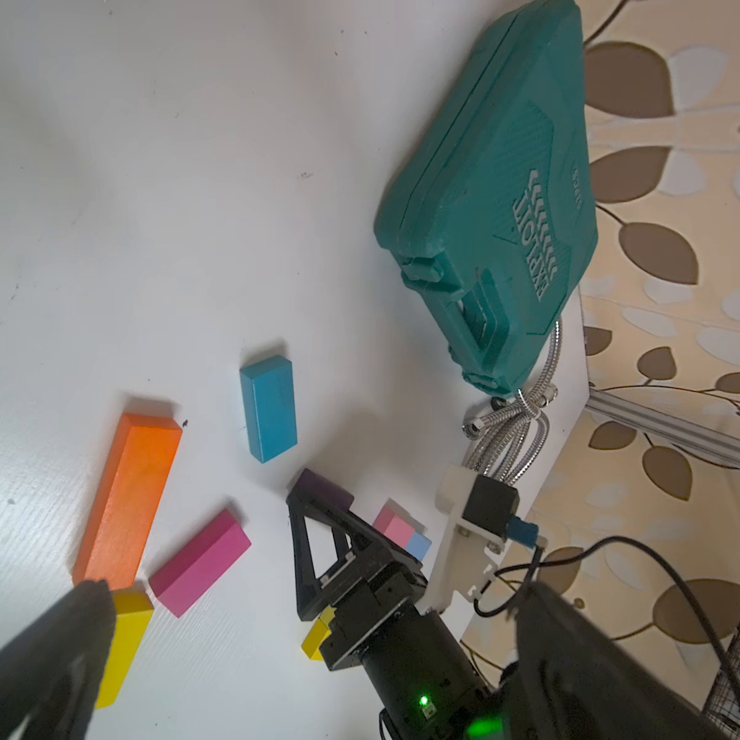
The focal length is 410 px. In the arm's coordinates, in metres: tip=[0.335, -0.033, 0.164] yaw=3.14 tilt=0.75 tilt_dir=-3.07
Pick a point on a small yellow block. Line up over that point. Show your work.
Small yellow block: at (132, 605)
Where the gripper would land: (97, 384)
Gap right in the image ~ -0.010 m, after correcting for the viewing angle (in raw pixels, the point is right of the landing spot)
Gap up in the image ~ -0.128 m
Image right, in the arm's axes = (cos(yaw), sin(yaw)) = (cos(3.14), sin(3.14)) = (-1.000, 0.002)
Image up, in the arm's axes = (-sin(yaw), cos(yaw)) = (-0.002, -1.000)
Move = gap right * image right + gap up * image up = -0.010 * (-1.000, 0.002) + (-0.128) * (-0.002, -1.000) = (0.010, 0.128) m
New position = tip + move = (0.335, -0.033) + (0.010, 0.128) = (0.345, 0.095) m
Distance to move = sqrt(0.010**2 + 0.128**2) = 0.128 m
Lined up before the move (within 0.02 m)? 0.128 >= 0.02, so no
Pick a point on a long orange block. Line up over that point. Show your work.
Long orange block: at (144, 448)
Where the gripper would land: (97, 384)
Gap right in the image ~ 0.011 m
Gap up in the image ~ -0.033 m
Image right, in the arm's axes = (cos(yaw), sin(yaw)) = (cos(3.14), sin(3.14)) = (-1.000, 0.002)
Image up, in the arm's axes = (-sin(yaw), cos(yaw)) = (-0.002, -1.000)
Move = gap right * image right + gap up * image up = 0.011 * (-1.000, 0.002) + (-0.033) * (-0.002, -1.000) = (-0.011, 0.033) m
New position = tip + move = (0.335, -0.033) + (-0.011, 0.033) = (0.324, 0.000) m
Distance to move = sqrt((-0.011)**2 + 0.033**2) = 0.035 m
Lined up before the move (within 0.02 m)? 0.035 >= 0.02, so no
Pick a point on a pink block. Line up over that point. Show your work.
Pink block: at (181, 581)
Where the gripper would land: (97, 384)
Gap right in the image ~ 0.019 m
Gap up in the image ~ -0.130 m
Image right, in the arm's axes = (cos(yaw), sin(yaw)) = (cos(3.14), sin(3.14)) = (-1.000, 0.002)
Image up, in the arm's axes = (-sin(yaw), cos(yaw)) = (-0.002, -1.000)
Move = gap right * image right + gap up * image up = 0.019 * (-1.000, 0.002) + (-0.130) * (-0.002, -1.000) = (-0.019, 0.130) m
New position = tip + move = (0.335, -0.033) + (-0.019, 0.130) = (0.316, 0.097) m
Distance to move = sqrt((-0.019)**2 + 0.130**2) = 0.131 m
Lined up before the move (within 0.02 m)? 0.131 >= 0.02, so no
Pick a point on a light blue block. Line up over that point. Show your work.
Light blue block: at (267, 378)
Where the gripper would land: (97, 384)
Gap right in the image ~ 0.087 m
Gap up in the image ~ -0.020 m
Image right, in the arm's axes = (cos(yaw), sin(yaw)) = (cos(3.14), sin(3.14)) = (-1.000, 0.002)
Image up, in the arm's axes = (-sin(yaw), cos(yaw)) = (-0.002, -1.000)
Move = gap right * image right + gap up * image up = 0.087 * (-1.000, 0.002) + (-0.020) * (-0.002, -1.000) = (-0.087, 0.020) m
New position = tip + move = (0.335, -0.033) + (-0.087, 0.020) = (0.248, -0.013) m
Distance to move = sqrt((-0.087)**2 + 0.020**2) = 0.089 m
Lined up before the move (within 0.02 m)? 0.089 >= 0.02, so no
